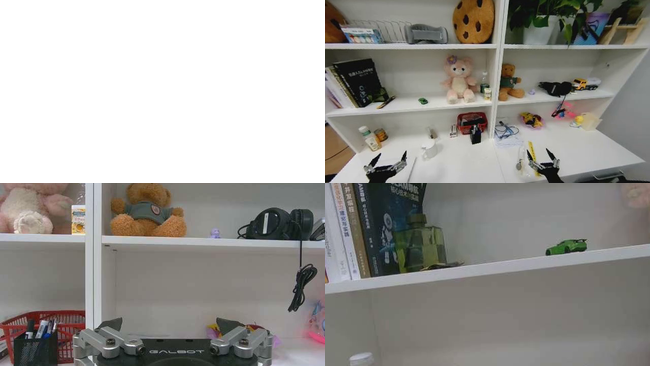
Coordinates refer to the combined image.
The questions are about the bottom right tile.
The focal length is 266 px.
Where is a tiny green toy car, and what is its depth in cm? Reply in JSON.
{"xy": [567, 246], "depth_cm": 45.0}
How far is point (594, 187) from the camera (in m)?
0.601
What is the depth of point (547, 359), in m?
0.686
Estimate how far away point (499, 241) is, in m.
0.643
